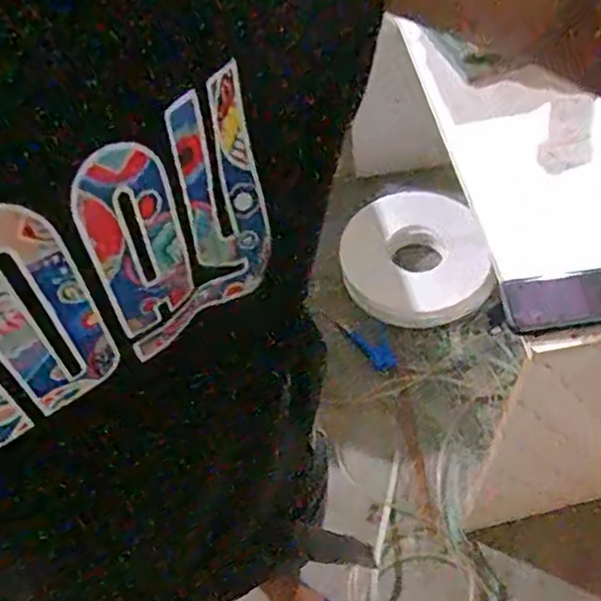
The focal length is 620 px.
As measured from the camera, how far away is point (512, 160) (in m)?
0.95

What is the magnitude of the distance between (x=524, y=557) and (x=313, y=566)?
492mm

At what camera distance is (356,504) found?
4.663ft

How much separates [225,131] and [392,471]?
52.13 inches

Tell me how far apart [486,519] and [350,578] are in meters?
0.35

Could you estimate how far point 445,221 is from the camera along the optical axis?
6.020 ft

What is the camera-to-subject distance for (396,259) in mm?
1866

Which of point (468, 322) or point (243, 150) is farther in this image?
point (468, 322)

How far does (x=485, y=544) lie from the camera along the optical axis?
132.4cm

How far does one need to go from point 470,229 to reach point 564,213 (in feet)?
3.00

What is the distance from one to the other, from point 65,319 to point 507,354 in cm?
151.4

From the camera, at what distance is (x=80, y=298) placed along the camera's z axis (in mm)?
256

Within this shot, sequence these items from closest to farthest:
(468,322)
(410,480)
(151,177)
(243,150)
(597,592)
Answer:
(151,177) → (243,150) → (597,592) → (410,480) → (468,322)

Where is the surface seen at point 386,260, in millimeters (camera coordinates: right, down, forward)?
(249, -106, 1813)

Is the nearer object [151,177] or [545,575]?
[151,177]

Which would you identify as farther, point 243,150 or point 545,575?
point 545,575

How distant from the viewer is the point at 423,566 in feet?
4.31

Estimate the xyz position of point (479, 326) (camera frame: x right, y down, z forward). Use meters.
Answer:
(0.493, 0.069, 1.690)

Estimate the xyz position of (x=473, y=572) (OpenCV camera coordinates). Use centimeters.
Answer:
(38.8, 60.9, 128.8)

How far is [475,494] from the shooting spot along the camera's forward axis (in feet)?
4.61

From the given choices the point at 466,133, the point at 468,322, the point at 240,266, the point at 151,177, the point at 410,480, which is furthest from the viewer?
the point at 468,322

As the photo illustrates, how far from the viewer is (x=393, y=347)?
170.1 cm

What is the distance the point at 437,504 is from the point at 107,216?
1328 mm
